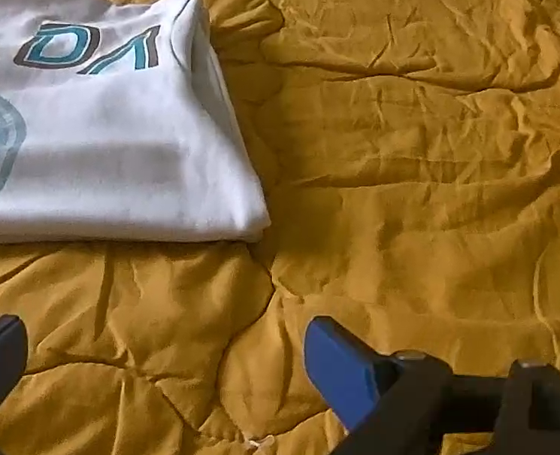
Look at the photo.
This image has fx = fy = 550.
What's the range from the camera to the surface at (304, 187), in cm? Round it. 36 cm
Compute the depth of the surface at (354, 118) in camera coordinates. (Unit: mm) 417 mm
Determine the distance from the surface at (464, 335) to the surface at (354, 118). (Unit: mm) 195 mm
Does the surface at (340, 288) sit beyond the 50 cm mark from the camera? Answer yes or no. no
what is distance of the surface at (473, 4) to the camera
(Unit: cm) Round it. 60 cm
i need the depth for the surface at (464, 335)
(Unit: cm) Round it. 29 cm
